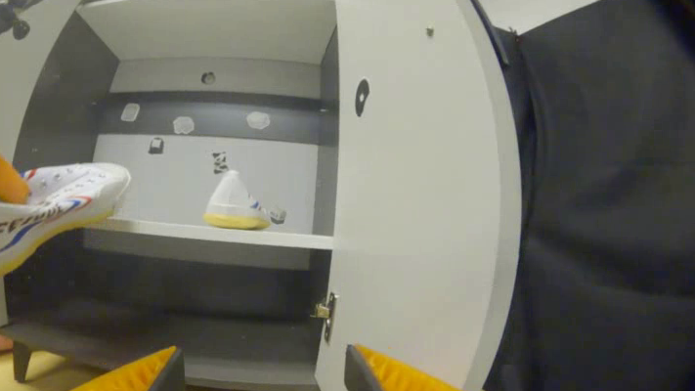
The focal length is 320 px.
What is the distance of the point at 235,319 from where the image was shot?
0.501 meters

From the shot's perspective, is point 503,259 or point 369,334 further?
point 369,334

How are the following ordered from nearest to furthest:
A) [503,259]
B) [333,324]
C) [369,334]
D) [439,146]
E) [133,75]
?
[503,259]
[439,146]
[369,334]
[333,324]
[133,75]

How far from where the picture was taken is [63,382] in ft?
0.857

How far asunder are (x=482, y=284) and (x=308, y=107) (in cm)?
60.7

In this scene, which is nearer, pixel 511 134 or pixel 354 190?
pixel 511 134

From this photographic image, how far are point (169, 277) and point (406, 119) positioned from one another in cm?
53.4

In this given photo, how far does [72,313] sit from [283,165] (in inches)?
20.50

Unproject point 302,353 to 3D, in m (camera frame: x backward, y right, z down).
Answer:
(-0.400, -0.054, 0.260)

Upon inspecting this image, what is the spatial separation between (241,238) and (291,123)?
393 mm

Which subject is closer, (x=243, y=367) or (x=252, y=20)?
(x=243, y=367)

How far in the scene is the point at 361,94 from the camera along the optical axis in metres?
0.302

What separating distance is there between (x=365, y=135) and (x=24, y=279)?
53.8cm

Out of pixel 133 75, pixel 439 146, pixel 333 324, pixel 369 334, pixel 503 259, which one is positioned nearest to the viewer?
pixel 503 259

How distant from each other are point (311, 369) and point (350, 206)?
251 mm

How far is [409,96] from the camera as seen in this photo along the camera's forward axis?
8.03 inches

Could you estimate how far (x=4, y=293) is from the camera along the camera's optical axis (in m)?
0.209

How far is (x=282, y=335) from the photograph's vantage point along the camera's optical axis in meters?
0.460

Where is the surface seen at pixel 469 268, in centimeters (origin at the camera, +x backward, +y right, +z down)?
(-13.2, 5.7, 3.5)

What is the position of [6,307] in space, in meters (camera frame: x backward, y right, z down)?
(-0.208, -0.469, 0.174)

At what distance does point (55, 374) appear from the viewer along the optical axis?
0.269m

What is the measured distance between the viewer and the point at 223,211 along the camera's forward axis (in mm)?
334

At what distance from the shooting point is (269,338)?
43.8cm
